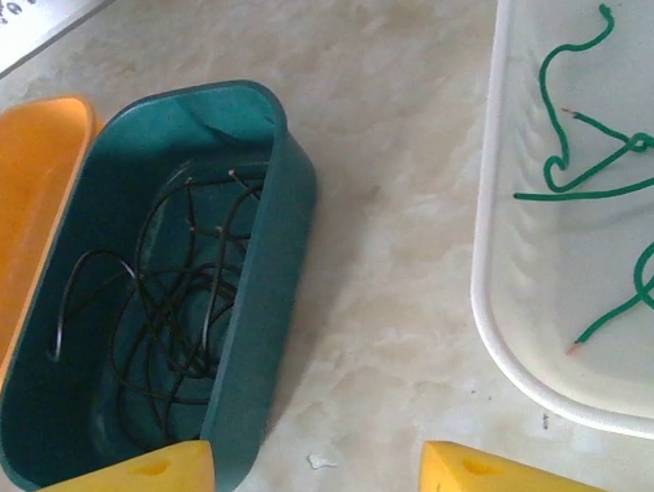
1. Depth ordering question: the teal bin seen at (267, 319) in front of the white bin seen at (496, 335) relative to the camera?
No.
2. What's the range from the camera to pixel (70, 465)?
Pixel (70, 465) appears at a camera distance of 0.291 m.
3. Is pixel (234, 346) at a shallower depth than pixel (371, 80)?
Yes.
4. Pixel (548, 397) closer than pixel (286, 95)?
Yes.
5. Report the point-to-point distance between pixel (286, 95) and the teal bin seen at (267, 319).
Straight-line distance, pixel (286, 95) to the teal bin seen at (267, 319): 0.181 m.
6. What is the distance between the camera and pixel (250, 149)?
The camera sees pixel (250, 149) at a depth of 0.350 m.
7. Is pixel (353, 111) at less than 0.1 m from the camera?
No.
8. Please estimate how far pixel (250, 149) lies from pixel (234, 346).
The distance separating pixel (250, 149) and pixel (234, 346) is roughly 0.163 m.
